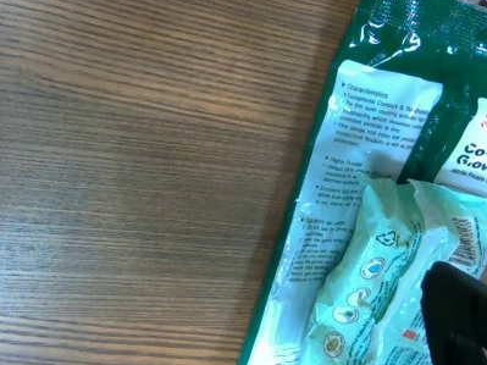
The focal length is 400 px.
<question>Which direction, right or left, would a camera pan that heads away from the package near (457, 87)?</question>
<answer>left</answer>
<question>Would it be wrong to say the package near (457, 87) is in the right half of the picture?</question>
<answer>no</answer>
